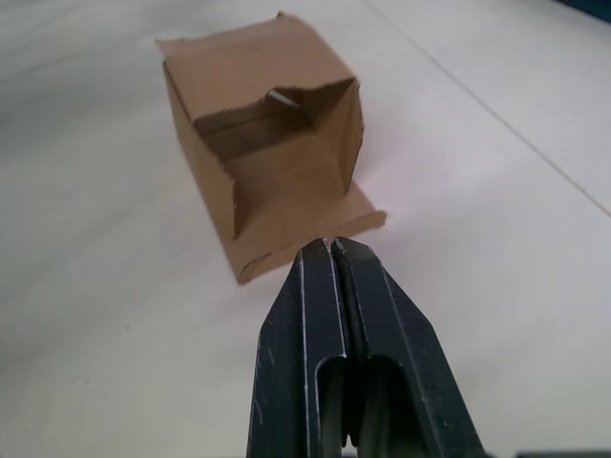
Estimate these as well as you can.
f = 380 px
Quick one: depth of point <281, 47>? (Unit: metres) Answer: 0.239 metres.
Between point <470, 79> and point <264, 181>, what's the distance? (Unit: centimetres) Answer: 20.8 centimetres.
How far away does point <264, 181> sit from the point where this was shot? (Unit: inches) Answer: 10.2 inches.
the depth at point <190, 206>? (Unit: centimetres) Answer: 25.5 centimetres.
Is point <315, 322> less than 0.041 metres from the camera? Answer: No.
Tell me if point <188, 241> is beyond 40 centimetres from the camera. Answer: No.
